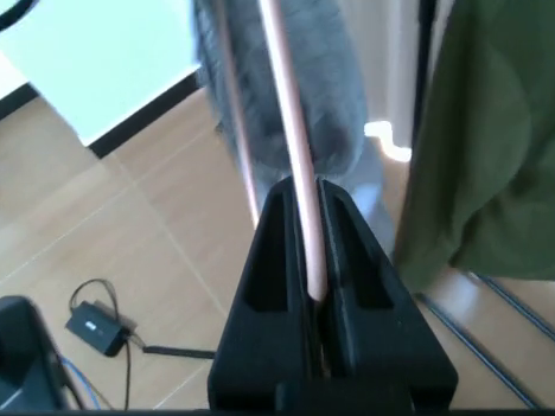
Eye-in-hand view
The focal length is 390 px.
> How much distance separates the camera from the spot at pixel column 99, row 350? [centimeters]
Around 124.0 centimeters
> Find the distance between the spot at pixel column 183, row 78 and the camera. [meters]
Around 1.833 meters
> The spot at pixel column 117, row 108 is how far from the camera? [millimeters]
Around 1767 millimeters
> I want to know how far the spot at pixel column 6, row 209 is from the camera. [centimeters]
Around 183.8 centimeters
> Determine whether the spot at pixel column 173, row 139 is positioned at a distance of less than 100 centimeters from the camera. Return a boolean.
False
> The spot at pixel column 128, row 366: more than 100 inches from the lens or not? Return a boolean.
False
